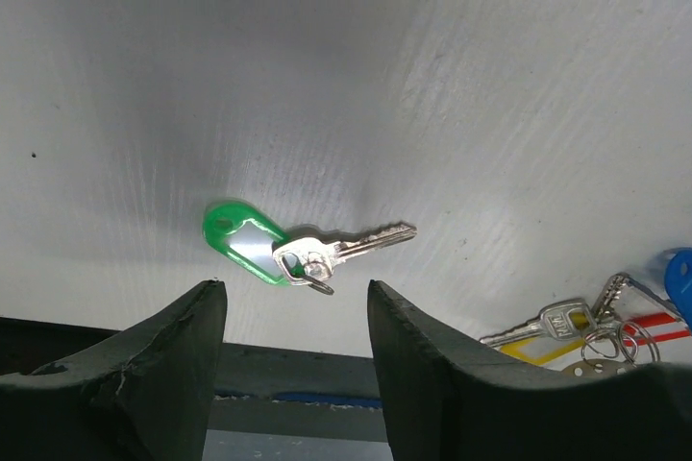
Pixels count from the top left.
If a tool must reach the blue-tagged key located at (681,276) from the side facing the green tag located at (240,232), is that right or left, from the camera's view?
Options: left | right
left

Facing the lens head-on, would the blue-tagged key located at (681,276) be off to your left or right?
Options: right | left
left

